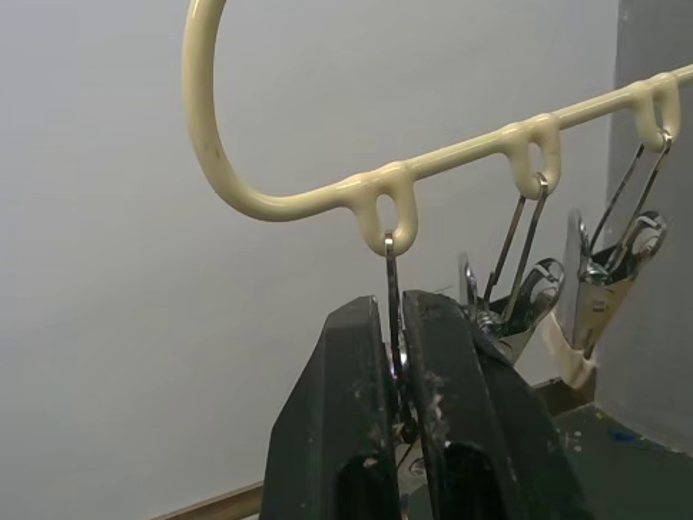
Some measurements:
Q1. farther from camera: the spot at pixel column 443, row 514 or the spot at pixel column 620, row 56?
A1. The spot at pixel column 620, row 56.

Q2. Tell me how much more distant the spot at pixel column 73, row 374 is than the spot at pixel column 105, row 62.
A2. About 0.097 m.

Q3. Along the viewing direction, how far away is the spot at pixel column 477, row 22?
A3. About 0.718 m.

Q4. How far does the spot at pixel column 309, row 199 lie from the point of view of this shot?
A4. About 0.118 m.

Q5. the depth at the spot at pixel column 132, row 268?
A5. About 0.690 m.

